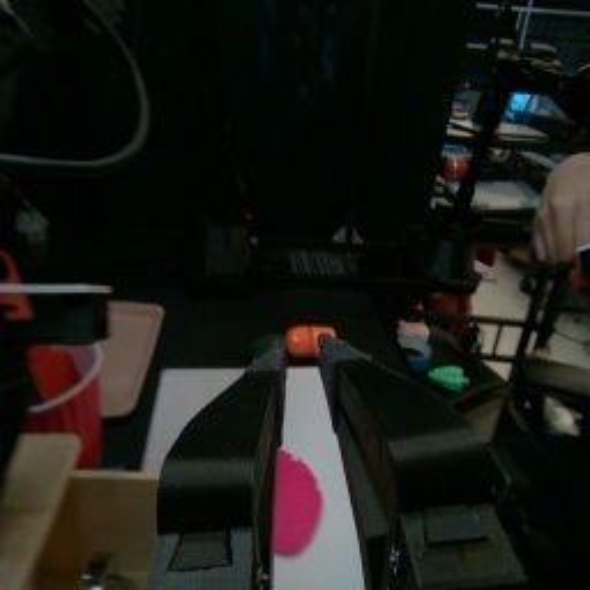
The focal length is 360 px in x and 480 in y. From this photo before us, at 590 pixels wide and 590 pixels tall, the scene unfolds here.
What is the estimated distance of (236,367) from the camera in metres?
0.495

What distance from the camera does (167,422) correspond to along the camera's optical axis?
409 millimetres

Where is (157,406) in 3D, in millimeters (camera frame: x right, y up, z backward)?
(-165, -95, -425)

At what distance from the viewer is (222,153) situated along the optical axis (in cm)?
57.1

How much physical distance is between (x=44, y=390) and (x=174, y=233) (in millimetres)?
496

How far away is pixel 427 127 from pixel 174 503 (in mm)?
859

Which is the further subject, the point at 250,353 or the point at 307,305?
the point at 307,305

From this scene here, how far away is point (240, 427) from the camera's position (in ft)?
0.275

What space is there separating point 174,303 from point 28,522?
15.58 inches

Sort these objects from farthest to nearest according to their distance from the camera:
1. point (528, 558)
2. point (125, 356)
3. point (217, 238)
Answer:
point (217, 238) → point (125, 356) → point (528, 558)

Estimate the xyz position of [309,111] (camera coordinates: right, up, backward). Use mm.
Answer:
(26, 294, -749)

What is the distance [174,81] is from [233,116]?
12.3 cm

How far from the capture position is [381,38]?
2.368ft

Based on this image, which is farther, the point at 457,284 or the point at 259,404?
the point at 457,284

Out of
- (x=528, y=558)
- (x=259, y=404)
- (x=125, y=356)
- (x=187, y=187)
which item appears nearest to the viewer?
(x=259, y=404)

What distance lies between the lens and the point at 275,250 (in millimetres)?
791

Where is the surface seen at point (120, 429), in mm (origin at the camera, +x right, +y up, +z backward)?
(-196, -108, -396)

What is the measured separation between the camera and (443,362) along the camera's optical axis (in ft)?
3.089

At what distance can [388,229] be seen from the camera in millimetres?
873

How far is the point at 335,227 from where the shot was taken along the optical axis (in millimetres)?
842

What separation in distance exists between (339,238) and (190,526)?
0.805 metres

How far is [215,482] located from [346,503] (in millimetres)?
311

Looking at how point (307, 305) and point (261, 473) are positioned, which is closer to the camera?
point (261, 473)
